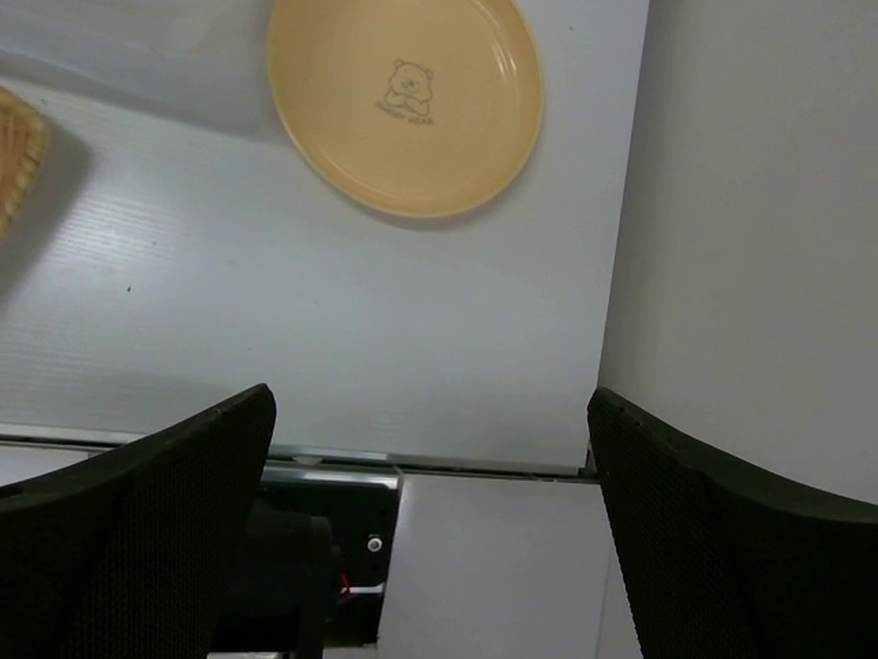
> Do you know how far the fingertips are from the woven plate near 22,126? (Unit: cm)
30.6 centimeters
> Check whether the end effector's approach axis comes within 4 centimeters of the tan plate near 409,102. True or false?
False
> Tell me the along-axis distance from the gripper's tips to the tan plate near 409,102. (Unit: cm)
29.8 centimeters
